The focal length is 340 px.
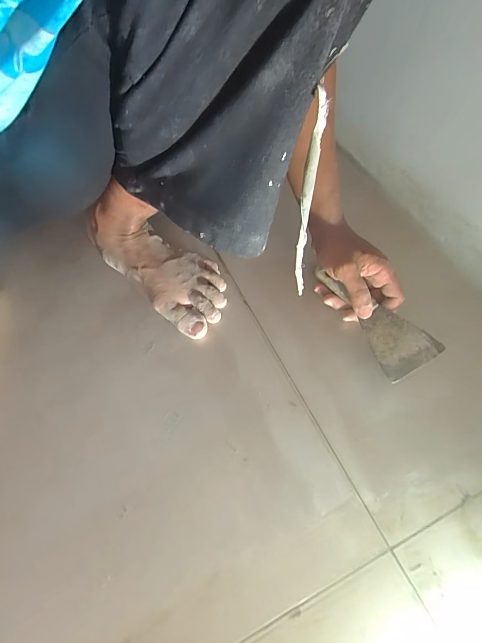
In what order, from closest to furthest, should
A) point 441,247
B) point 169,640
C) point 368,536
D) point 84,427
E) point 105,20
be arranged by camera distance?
point 105,20 → point 169,640 → point 368,536 → point 84,427 → point 441,247

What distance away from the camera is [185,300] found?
1.362ft

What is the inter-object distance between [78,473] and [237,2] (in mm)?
395

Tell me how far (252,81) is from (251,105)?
1.2cm

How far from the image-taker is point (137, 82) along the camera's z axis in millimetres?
202

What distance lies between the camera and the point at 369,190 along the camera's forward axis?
1.808 ft

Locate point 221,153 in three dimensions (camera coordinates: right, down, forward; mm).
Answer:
(-13, -114, 230)

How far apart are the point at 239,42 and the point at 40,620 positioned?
45.0 centimetres

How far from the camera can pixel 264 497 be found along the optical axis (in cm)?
33.0

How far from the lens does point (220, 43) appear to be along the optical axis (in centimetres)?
17.9

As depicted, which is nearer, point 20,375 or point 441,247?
point 20,375

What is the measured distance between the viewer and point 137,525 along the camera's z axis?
0.317 m

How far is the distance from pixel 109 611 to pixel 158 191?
35.7 cm

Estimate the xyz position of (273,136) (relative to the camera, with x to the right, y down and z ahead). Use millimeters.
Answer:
(20, -115, 211)

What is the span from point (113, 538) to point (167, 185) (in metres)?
0.317

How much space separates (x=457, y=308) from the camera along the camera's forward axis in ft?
2.000

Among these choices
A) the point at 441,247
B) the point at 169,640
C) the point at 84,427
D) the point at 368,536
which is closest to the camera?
the point at 169,640

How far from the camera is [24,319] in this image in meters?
0.431

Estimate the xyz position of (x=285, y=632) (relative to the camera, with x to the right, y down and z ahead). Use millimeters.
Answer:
(36, 256, 283)

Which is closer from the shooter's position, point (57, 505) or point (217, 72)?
point (217, 72)

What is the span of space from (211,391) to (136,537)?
15.3 cm

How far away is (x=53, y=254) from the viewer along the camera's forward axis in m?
0.459

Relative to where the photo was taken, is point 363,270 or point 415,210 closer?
point 363,270
